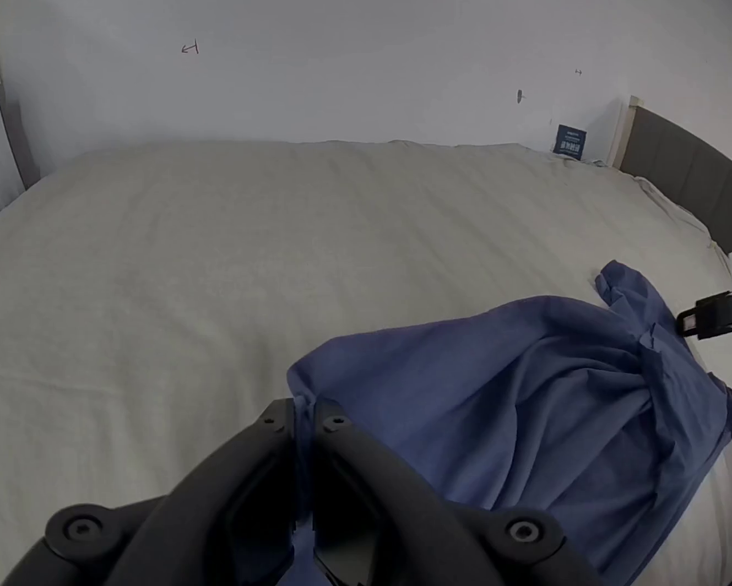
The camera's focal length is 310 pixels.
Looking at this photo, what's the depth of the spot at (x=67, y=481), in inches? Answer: 4.9
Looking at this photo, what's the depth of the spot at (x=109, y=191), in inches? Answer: 16.5
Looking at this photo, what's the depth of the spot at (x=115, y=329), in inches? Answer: 8.9
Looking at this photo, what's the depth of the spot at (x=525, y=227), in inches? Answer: 18.6
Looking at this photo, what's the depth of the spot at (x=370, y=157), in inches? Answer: 24.9
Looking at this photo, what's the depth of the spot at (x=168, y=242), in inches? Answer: 13.0
